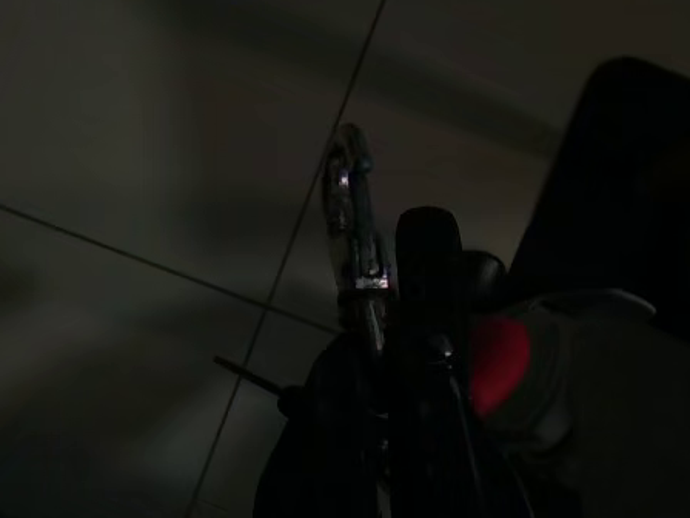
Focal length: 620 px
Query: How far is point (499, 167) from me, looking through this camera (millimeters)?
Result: I'd say 634 mm.
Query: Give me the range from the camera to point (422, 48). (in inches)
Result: Somewhere near 24 in.
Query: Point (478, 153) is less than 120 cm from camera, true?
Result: Yes.
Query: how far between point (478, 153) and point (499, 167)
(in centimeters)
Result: Best guess: 3 cm.
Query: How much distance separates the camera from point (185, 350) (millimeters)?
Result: The camera is 635 mm from point (185, 350).
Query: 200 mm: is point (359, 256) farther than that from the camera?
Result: No.
